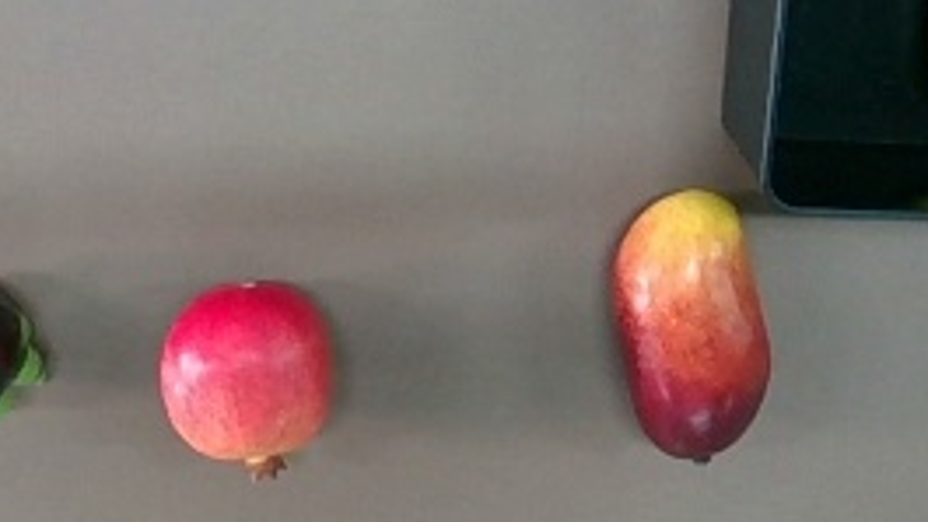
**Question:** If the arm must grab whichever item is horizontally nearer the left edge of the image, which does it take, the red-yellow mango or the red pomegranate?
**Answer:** The red pomegranate

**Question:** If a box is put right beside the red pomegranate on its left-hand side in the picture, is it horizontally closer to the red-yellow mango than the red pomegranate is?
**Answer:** No

